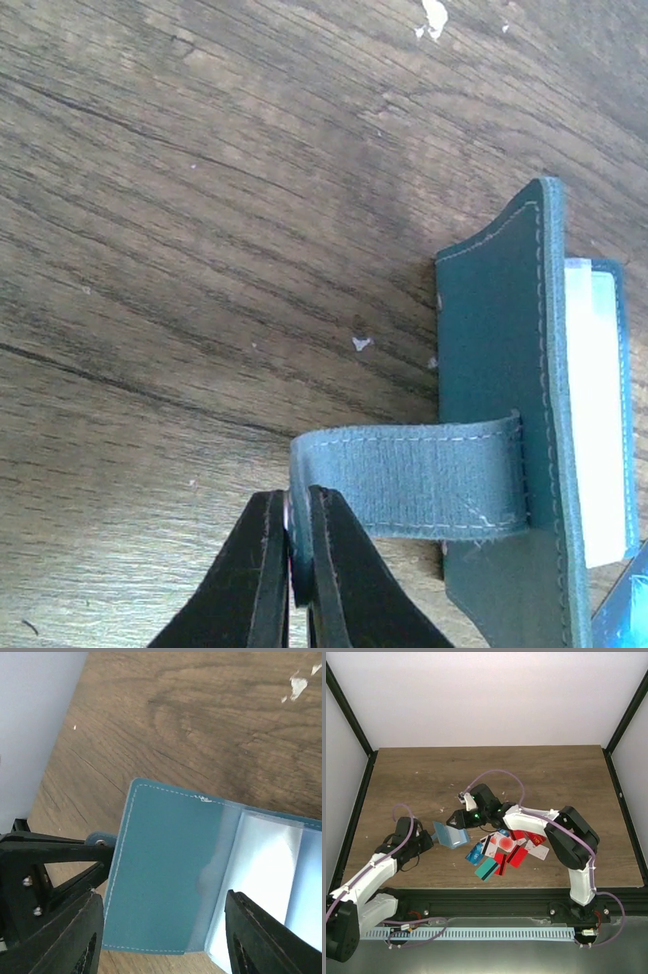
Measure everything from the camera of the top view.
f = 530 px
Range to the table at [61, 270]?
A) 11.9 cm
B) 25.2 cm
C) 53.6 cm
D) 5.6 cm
A
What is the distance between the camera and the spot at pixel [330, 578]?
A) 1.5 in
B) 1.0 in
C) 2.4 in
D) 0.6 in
C
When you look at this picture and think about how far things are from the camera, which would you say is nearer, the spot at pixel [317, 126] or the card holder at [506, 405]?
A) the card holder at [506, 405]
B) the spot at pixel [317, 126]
A
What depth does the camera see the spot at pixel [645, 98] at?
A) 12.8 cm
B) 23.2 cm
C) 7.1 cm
B
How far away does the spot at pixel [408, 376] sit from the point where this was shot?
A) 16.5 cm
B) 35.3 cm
A
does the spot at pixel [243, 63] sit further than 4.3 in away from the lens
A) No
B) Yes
B
